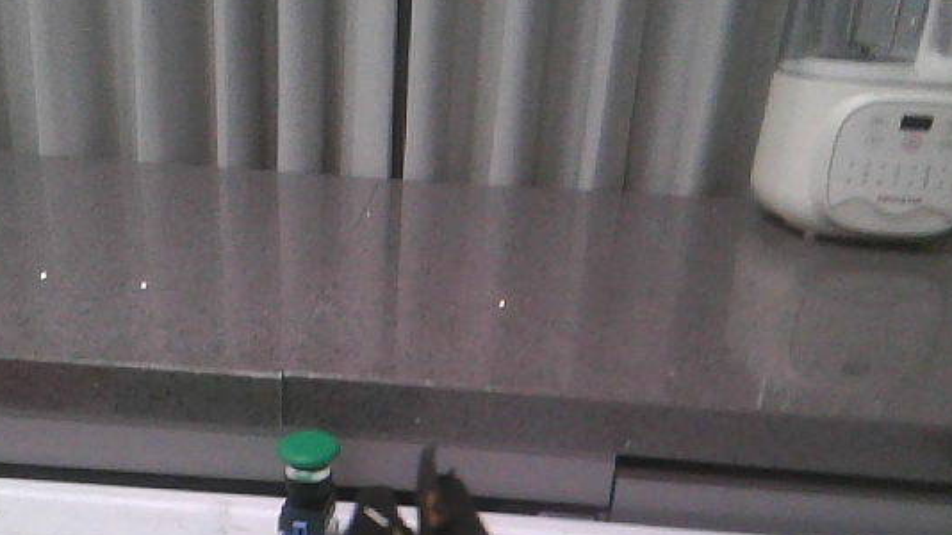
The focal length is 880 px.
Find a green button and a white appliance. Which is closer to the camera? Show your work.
Green button: pixel (309, 448), depth ≈ 53.1 cm
White appliance: pixel (863, 154), depth ≈ 89.5 cm
Depths: 53.1 < 89.5
Closer to the camera: green button
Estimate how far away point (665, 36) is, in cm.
112.0
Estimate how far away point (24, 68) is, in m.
1.159
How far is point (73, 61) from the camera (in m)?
1.155
